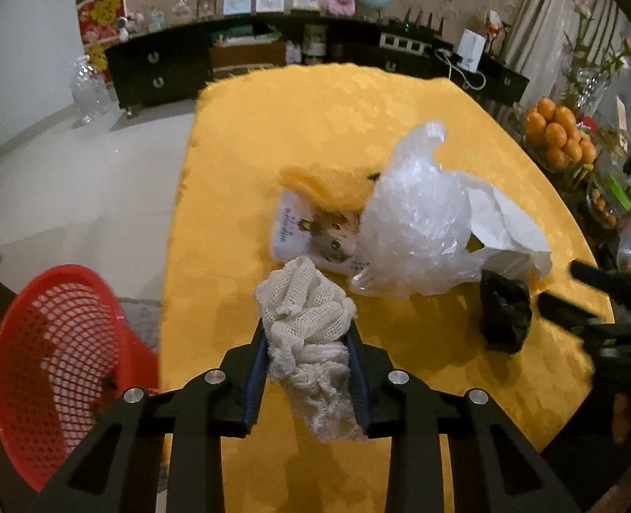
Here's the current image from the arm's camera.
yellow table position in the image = x=304, y=114
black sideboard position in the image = x=165, y=67
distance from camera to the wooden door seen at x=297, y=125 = Can't see any wooden door.
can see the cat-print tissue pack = Yes.
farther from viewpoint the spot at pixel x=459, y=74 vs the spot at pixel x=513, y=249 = The spot at pixel x=459, y=74.
